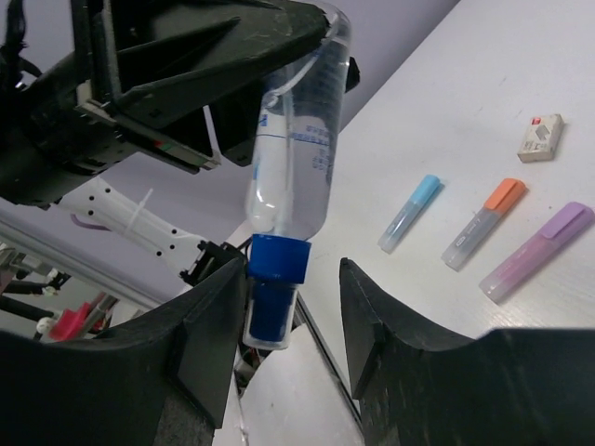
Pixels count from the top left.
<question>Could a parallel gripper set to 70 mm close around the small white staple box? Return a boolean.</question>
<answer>True</answer>
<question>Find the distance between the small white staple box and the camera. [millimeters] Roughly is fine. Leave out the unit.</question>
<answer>393</answer>
